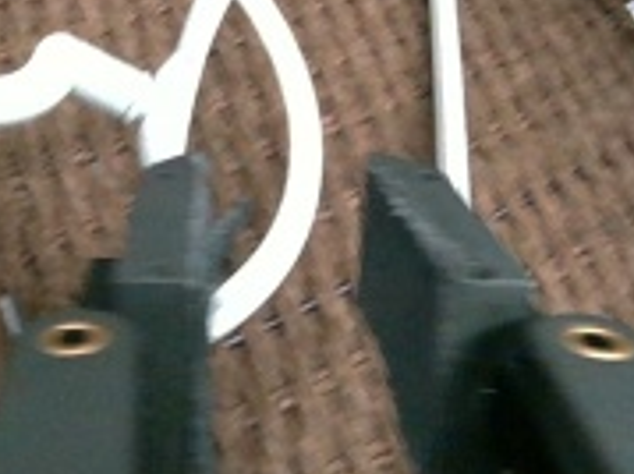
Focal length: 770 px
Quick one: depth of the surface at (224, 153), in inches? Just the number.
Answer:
10.3
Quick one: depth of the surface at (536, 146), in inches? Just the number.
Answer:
10.9
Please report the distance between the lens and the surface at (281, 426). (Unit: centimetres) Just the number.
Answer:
23.5
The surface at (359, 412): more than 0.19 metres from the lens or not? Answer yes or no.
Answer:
Yes
